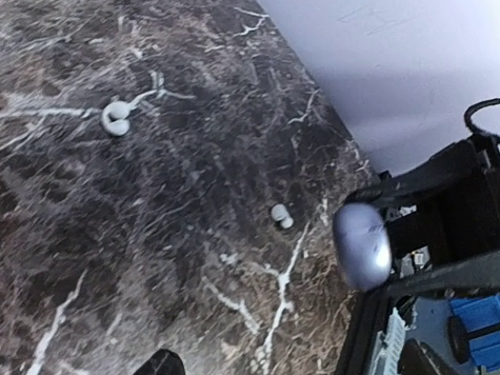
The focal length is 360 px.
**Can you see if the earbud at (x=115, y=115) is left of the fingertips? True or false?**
True.

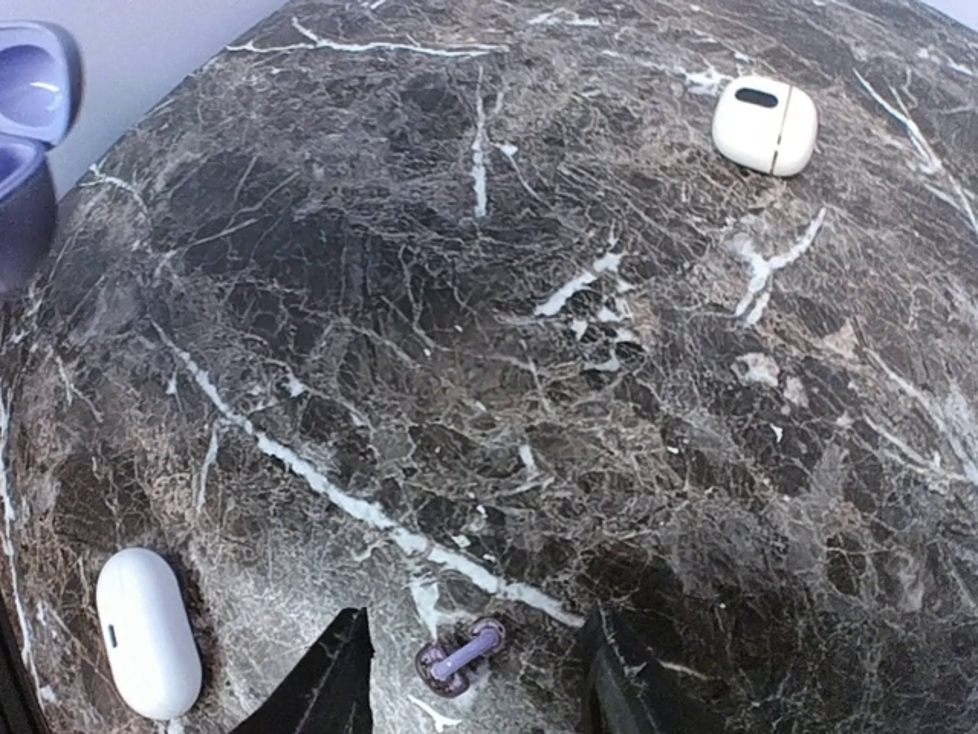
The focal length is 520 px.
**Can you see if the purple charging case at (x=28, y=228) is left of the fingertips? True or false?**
True.

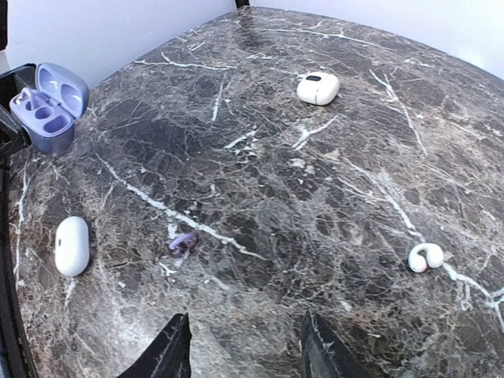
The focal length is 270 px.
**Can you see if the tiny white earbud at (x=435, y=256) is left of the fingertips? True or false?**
False.

